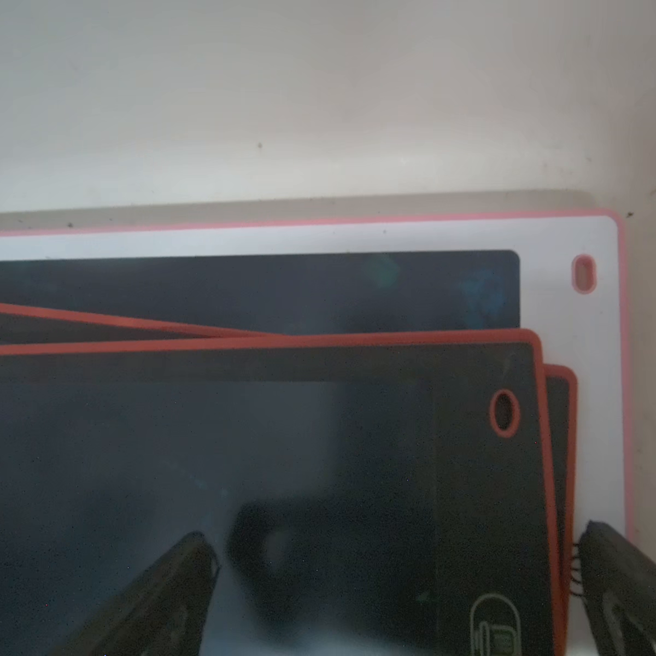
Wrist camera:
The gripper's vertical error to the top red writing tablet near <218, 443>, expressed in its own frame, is 1 cm up.
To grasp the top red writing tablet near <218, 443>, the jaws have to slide left.
